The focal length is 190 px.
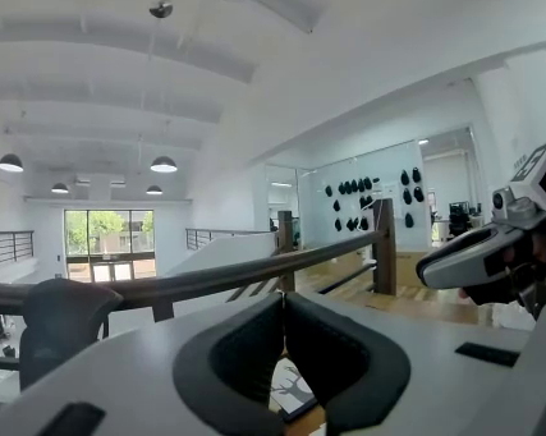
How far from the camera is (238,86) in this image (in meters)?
3.075

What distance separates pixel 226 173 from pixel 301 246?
2266 mm

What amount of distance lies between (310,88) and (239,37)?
1362 millimetres

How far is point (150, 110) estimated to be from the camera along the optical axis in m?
3.115

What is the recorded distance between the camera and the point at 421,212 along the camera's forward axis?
263.3cm

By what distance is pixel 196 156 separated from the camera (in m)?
5.233

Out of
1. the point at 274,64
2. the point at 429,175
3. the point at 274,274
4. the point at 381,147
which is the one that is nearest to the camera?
the point at 274,274

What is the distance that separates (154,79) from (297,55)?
2.458 m

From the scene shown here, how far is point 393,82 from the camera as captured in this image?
118.7cm

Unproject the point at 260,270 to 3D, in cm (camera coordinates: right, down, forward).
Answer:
(-4.7, 19.2, 69.9)

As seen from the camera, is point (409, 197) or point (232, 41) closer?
point (232, 41)

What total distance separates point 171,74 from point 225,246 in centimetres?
295.6

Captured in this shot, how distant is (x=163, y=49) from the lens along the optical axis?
1945 mm

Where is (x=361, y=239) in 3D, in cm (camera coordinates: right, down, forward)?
(56.0, 14.6, 116.4)

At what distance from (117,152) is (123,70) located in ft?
9.418

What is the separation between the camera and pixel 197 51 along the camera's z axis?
2179mm

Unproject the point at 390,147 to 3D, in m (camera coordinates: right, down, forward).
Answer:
(2.099, -1.229, 2.954)

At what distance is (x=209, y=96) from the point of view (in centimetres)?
330.7

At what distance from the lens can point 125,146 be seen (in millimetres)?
4265

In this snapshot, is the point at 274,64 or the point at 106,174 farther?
the point at 106,174

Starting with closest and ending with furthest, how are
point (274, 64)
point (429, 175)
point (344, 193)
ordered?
point (274, 64) → point (344, 193) → point (429, 175)

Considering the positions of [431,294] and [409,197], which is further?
[409,197]

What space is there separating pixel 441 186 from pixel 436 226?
131.8 cm
